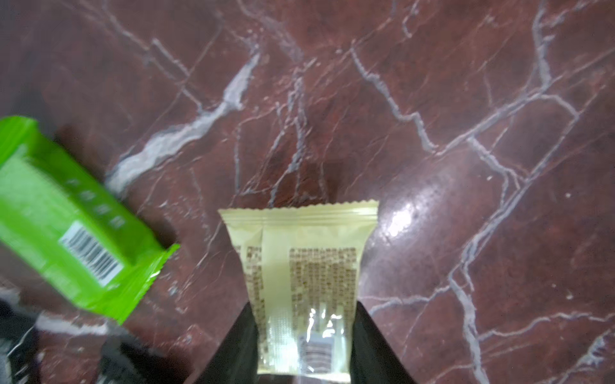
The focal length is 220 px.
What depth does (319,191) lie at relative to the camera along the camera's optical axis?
0.324 ft

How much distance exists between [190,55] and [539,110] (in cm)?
14.3

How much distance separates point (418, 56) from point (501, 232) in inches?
3.29

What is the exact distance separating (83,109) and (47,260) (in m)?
0.066

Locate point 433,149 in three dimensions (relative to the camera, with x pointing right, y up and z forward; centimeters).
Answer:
(5.7, 1.6, 9.3)

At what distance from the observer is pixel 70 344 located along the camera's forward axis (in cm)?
12.6

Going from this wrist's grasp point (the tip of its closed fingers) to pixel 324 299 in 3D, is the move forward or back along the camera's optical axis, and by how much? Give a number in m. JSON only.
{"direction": "back", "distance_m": 0.019}

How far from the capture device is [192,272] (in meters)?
0.111

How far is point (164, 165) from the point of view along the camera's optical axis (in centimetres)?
9.9

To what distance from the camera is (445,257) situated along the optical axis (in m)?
0.104

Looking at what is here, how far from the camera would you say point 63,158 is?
0.095 m

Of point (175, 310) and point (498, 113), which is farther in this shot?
point (175, 310)

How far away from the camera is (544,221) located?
0.322 ft

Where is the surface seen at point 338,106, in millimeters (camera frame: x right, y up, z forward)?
(15, 32, 90)

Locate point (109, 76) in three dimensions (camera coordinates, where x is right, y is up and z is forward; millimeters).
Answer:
(-81, 44, 90)

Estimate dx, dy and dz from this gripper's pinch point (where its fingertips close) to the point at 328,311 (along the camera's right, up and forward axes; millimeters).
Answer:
(9, 10, -18)

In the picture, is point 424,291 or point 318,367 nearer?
point 318,367

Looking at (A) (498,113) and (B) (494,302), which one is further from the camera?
(B) (494,302)

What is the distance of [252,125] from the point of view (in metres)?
0.093

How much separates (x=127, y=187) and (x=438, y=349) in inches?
6.97

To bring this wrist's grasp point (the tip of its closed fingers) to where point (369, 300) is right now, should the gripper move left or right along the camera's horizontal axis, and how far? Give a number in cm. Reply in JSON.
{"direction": "right", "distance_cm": 3.4}

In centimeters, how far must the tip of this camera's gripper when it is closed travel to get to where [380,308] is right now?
4.4

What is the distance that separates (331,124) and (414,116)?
1.37 inches

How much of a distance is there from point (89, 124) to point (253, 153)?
0.242 feet

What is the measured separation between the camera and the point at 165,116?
3.68 inches
